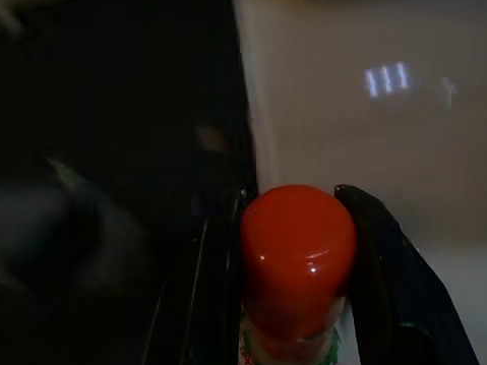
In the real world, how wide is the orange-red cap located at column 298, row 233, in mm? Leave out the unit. 20
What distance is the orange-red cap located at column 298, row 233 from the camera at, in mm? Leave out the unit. 79
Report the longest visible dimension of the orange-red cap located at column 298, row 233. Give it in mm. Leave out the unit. 31
